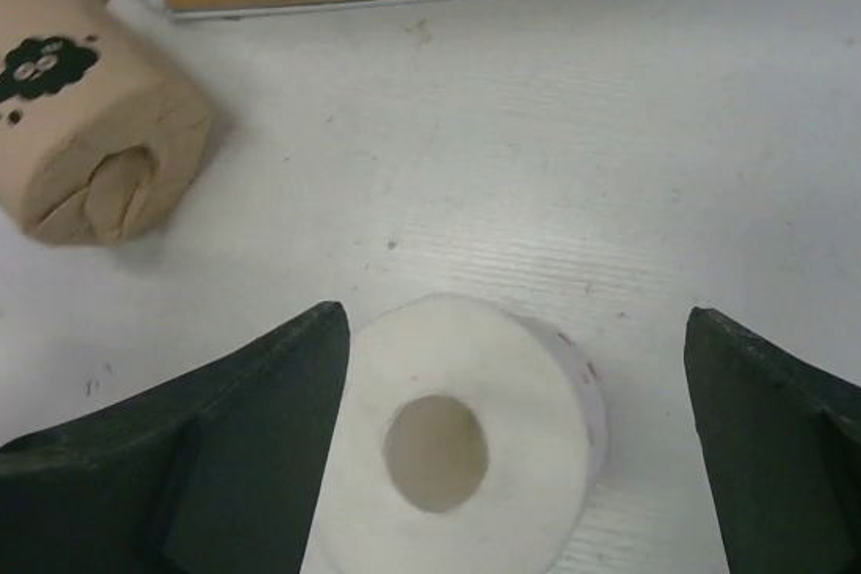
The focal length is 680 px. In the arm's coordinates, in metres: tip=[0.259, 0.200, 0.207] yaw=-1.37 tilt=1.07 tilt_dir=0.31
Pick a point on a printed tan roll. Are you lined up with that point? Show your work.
Printed tan roll: at (55, 102)
Where the gripper would land if lowered straight down: (596, 342)
Gap right in the picture ≈ -0.248 m
Gap up in the picture ≈ 0.111 m
Picture right, in the arm's axes = (cos(yaw), sin(yaw)) = (cos(-1.37), sin(-1.37)) = (0.199, -0.980)
Picture up, in the arm's axes = (-sin(yaw), cos(yaw)) = (0.980, 0.199)
Move = gap right * picture right + gap up * picture up = -0.248 * (0.199, -0.980) + 0.111 * (0.980, 0.199) = (0.059, 0.265) m
New position = tip + move = (0.259, 0.200) + (0.059, 0.265) = (0.318, 0.465) m
Length of the move = sqrt(0.059^2 + 0.265^2) = 0.271 m
Lined up (within 0.02 m)? 0.271 >= 0.02, so no
